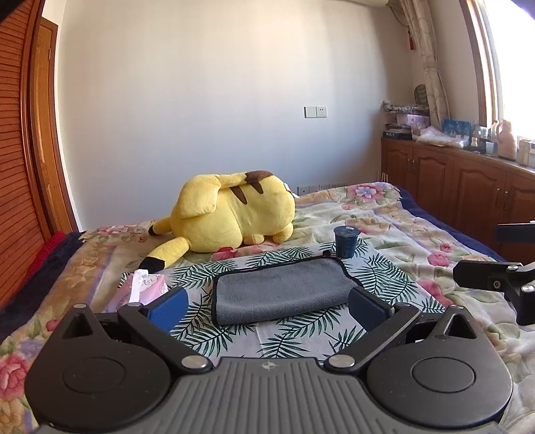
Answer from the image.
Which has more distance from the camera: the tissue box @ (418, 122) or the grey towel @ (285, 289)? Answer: The tissue box is farther.
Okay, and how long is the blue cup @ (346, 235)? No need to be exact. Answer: About 8cm, I think.
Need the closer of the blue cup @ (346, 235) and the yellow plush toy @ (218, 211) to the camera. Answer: The blue cup is nearer.
